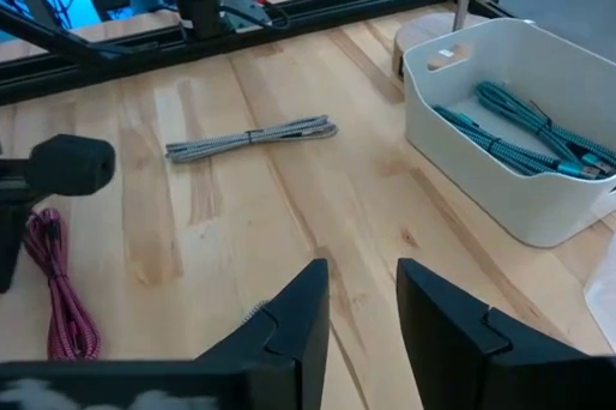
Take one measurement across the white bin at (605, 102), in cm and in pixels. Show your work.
Physical size ≈ 15.5 cm
Edges: (464, 189), (589, 52)
Size in pixels = sqrt((589 - 464)^2 + (189 - 52)^2) = 185 px
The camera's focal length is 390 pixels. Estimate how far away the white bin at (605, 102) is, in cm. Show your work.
Distance from the camera = focal length * physical size / size in pixels = 390 * 15.5 / 185 = 32.7 cm
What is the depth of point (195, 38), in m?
0.50
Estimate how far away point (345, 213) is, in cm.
32.8
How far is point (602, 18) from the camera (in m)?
2.38
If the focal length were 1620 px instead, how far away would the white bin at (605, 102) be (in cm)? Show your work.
Distance from the camera = focal length * physical size / size in pixels = 1620 * 15.5 / 185 = 135.7 cm
